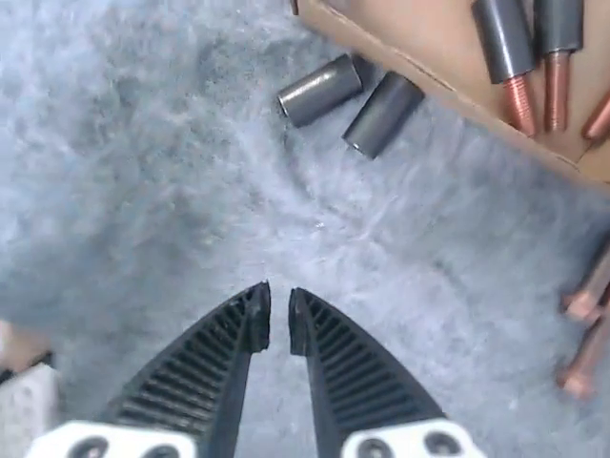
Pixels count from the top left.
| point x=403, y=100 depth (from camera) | 19.2cm |
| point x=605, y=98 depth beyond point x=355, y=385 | 9.8cm |
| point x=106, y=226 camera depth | 21.7cm |
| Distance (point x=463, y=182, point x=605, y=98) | 6.8cm |
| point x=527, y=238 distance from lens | 20.5cm |
